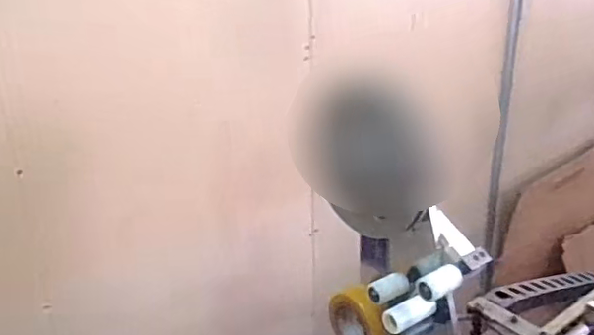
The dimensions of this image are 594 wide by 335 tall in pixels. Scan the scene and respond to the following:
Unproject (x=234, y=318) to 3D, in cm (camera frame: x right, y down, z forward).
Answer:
(-15.5, 37.9, 143.6)

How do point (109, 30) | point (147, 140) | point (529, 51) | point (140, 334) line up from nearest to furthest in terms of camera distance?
point (109, 30) < point (147, 140) < point (140, 334) < point (529, 51)

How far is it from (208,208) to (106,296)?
28.9 cm

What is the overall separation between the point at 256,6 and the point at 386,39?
0.321 metres

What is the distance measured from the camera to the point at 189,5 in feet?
3.541

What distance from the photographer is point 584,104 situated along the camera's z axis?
199.5 centimetres

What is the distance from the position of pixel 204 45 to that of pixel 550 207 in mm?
1471

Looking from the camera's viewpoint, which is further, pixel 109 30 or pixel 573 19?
pixel 573 19

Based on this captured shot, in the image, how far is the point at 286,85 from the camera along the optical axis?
1212 millimetres

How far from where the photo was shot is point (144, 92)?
3.632 ft

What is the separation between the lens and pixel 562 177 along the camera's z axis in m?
2.030

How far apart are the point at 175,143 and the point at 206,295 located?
0.401 metres

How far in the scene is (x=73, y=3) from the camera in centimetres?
95.3

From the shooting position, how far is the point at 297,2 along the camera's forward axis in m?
1.158

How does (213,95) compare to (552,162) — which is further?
(552,162)

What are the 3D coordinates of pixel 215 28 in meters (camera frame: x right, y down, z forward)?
(-0.159, -0.270, 1.121)

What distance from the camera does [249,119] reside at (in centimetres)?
122.4

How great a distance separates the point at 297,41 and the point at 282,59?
0.049m

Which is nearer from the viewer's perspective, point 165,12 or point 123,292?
point 165,12

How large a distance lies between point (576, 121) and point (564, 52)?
26.9cm

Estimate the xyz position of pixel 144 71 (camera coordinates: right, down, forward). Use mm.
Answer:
(-287, -180, 1085)

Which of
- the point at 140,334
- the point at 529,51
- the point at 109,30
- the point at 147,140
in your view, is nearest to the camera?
the point at 109,30

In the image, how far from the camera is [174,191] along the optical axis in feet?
4.124
